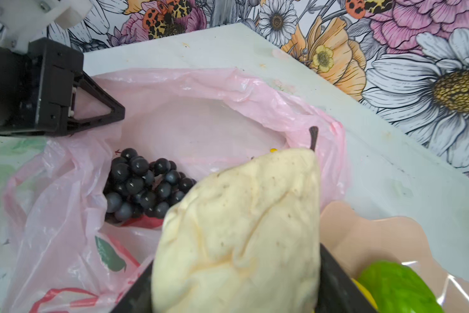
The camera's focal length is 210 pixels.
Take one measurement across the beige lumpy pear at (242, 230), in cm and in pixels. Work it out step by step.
Actual size ~ 5.4 cm
Endpoints: (162, 230), (318, 230)
Size in the image = 318 - 162 = 156 px
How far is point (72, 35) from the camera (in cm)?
45.0
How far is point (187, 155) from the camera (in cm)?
32.3
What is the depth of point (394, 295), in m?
0.199
